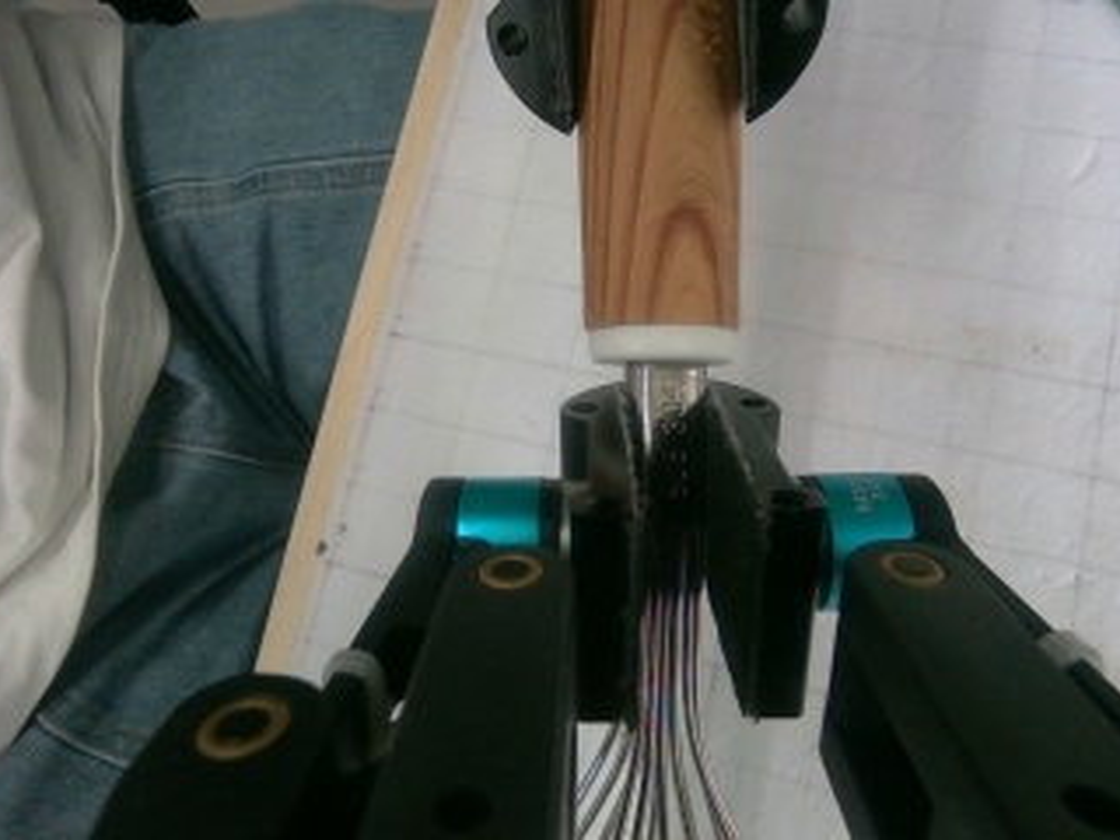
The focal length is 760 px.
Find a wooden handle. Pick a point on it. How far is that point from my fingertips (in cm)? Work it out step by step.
Where the fingertips would meet: at (645, 461), depth ≈ 11.2 cm
Wooden handle: at (659, 113), depth ≈ 7.9 cm
Ahead = object depth − fingertip depth = 7.9 − 11.2 = -3.3 cm
Right of the fingertips ≈ -0.1 cm
Down from the fingertips ≈ -3.8 cm
Distance = √(ahead² + right² + down²) = √((-3.3)² + (-0.1)² + (-3.8)²) = 5.0 cm
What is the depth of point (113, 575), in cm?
26.2
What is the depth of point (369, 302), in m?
0.196
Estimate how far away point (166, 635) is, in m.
0.277
